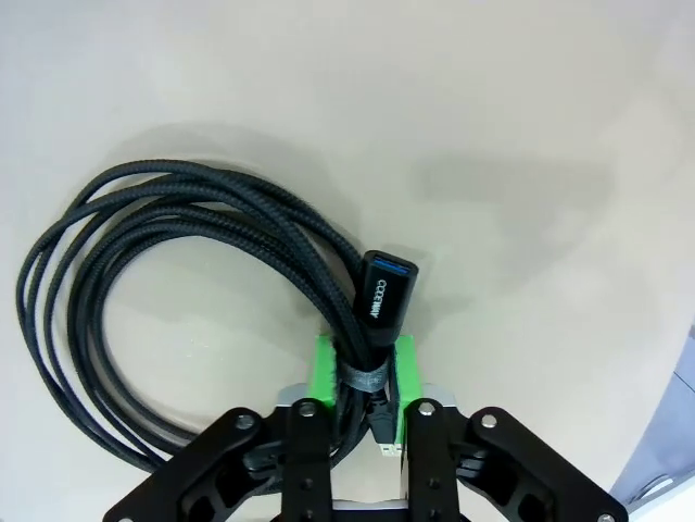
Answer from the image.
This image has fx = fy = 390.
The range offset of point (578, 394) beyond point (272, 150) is 0.059 meters.
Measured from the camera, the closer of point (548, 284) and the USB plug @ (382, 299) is the USB plug @ (382, 299).
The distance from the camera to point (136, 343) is 0.152 meters.
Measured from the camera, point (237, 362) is 0.159 meters away.
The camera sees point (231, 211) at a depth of 0.131 meters.
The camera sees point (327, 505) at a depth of 0.071 meters.
